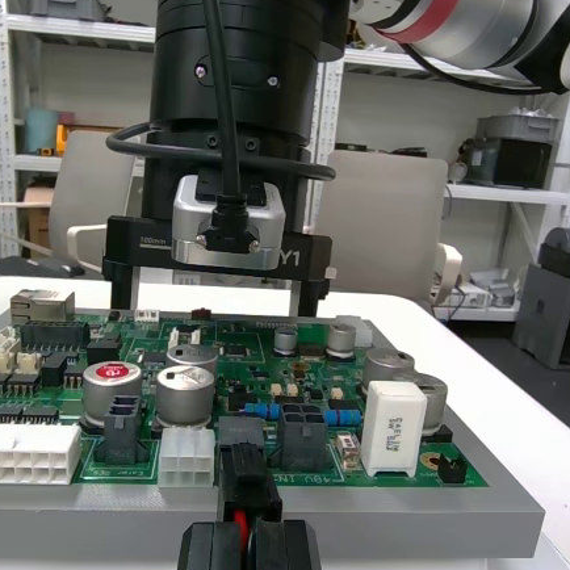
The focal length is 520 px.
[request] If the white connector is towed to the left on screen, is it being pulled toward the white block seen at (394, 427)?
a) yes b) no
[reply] b
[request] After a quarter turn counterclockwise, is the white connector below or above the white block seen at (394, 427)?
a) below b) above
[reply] a
